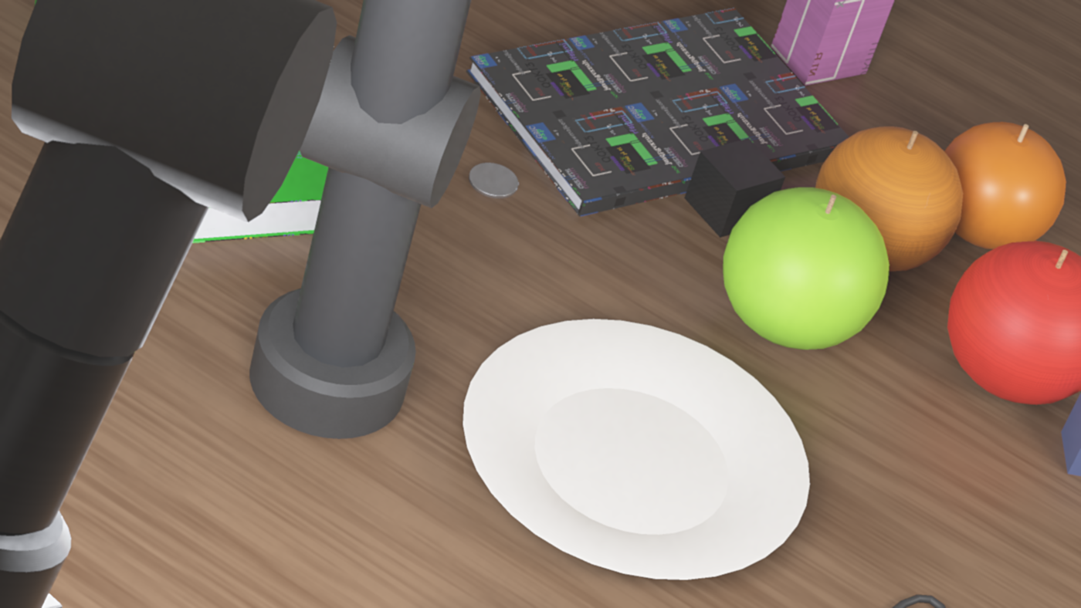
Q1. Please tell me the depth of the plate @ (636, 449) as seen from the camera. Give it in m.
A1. 1.29

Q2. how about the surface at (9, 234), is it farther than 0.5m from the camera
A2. yes

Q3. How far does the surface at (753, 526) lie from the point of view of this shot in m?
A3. 1.26

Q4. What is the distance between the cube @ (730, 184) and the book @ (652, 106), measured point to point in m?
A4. 0.09

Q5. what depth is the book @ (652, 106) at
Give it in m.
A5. 1.48

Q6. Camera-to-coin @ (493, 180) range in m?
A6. 1.42

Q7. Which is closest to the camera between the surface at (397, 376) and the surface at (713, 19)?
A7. surface at (397, 376)

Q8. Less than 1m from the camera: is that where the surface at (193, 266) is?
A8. no

